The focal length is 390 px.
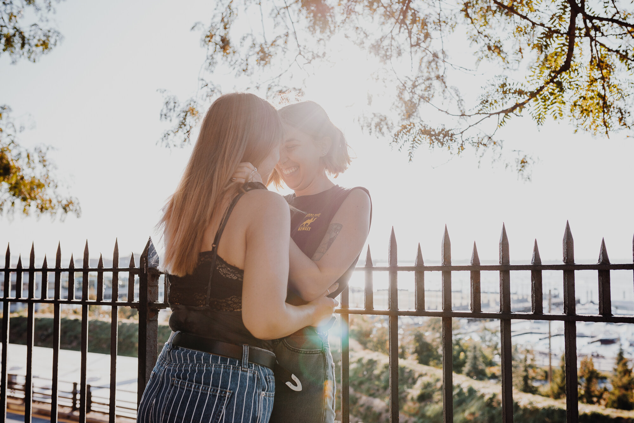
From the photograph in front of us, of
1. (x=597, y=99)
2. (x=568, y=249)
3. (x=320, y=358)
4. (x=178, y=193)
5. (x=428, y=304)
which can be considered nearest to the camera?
(x=178, y=193)

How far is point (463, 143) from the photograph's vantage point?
3619mm

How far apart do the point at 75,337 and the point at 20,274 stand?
27.8 meters

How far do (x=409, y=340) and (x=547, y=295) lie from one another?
818 inches

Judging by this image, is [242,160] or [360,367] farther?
[360,367]

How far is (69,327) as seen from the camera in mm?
26688

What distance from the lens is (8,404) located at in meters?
13.0

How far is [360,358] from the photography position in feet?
66.3

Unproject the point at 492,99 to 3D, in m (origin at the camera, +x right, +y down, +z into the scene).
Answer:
(1.58, -1.01, 3.55)

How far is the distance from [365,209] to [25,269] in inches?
150

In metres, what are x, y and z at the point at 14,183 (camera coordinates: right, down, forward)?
(-5.38, -0.49, 7.00)

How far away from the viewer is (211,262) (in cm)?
124

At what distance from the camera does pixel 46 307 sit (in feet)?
101

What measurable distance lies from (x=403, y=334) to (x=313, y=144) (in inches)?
1089

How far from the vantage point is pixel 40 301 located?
3.77 metres

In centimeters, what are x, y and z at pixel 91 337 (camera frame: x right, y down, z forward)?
(-1478, 821, 2573)

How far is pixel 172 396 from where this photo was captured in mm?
1177

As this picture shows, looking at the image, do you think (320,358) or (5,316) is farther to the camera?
(5,316)

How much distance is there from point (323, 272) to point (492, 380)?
993 inches

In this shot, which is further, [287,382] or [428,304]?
[428,304]

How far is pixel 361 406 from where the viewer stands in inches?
720

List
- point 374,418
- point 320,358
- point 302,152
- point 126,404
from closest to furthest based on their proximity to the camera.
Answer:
point 320,358
point 302,152
point 126,404
point 374,418

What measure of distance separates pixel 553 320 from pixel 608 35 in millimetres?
2564
